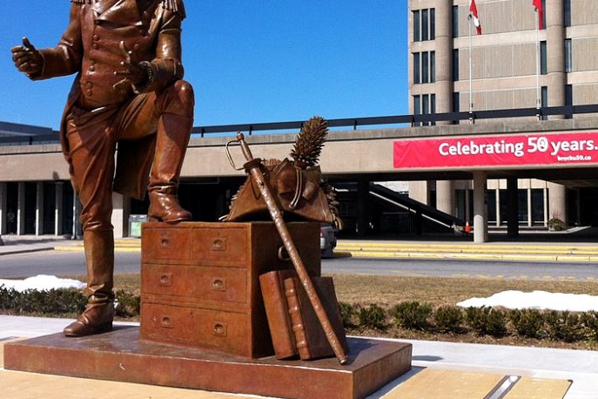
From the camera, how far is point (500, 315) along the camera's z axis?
31.4 ft

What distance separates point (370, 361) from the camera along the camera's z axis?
17.1 feet

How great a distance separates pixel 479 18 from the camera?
49829 mm

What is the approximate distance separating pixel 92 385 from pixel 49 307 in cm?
645

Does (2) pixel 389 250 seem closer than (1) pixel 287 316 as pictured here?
No

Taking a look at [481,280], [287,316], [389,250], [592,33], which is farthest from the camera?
[592,33]

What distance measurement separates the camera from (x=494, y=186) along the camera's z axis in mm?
57475

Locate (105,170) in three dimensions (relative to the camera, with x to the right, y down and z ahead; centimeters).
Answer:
(-174, -26, 640)

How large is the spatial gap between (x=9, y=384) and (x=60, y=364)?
16.6 inches

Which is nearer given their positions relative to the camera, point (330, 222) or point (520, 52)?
point (330, 222)

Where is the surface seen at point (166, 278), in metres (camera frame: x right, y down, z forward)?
(-1.07, 0.64, 5.81)

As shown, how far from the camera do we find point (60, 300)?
11473 mm

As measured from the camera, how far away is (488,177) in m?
32.5

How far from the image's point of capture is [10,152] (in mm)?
34766

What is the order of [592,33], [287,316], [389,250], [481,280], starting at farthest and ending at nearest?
[592,33], [389,250], [481,280], [287,316]

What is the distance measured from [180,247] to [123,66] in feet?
4.92

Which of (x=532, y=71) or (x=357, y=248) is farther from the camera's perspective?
(x=532, y=71)

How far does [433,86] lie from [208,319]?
162 ft

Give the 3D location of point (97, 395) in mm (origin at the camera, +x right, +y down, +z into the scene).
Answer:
(-1447, 1405, 5153)

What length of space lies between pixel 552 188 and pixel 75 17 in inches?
1942

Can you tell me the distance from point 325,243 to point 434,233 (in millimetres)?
18405

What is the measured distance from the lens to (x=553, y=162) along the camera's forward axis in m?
25.3

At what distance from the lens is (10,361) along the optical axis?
607 cm
